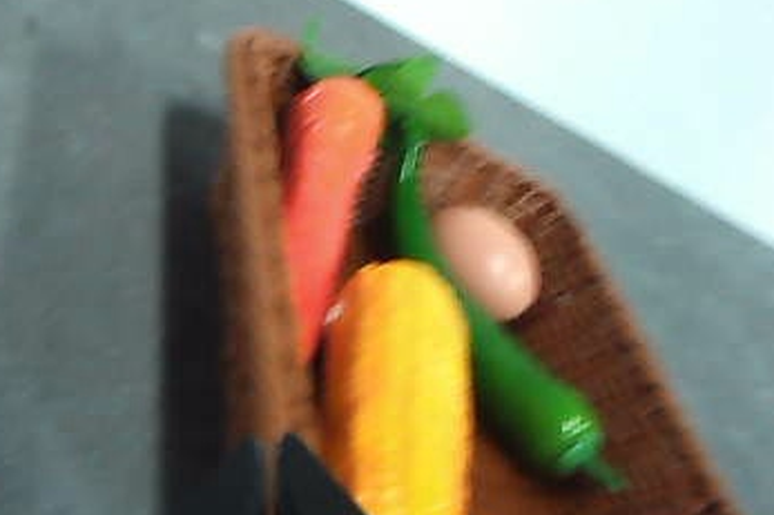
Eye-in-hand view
After going 140 mm forward, am I still short of the red-orange carrot?

Yes.

Measure the sideways offset of the red-orange carrot from the jaws. Answer in millimeters. Tell me briefly.

20 mm right or so.

Check the distance from my fingertips to the egg. Answer in millimeters. Answer in a sentence.

The gap is 339 mm.

Do I correct left or right to get aligned with the green pepper? Tell me briefly.

Going by the photo, right.

How far should you strafe to line up with the corn, in millimeters? Answer in a sentence.

It comes to 37 mm right.

The corn: how far in front of the fingers, along the direction the hand points, in millimeters? Tell me briefly.

157 mm ahead.

